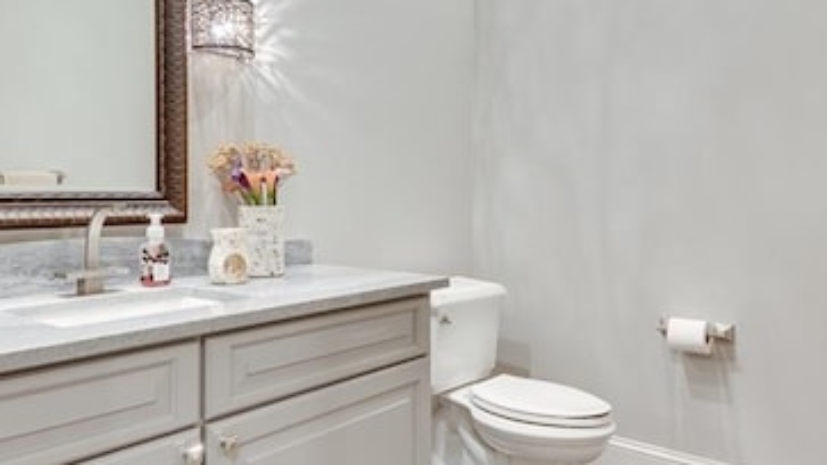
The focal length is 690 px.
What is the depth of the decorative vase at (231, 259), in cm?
180.1
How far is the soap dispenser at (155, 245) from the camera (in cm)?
173.3
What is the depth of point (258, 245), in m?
1.90
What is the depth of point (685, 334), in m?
2.30
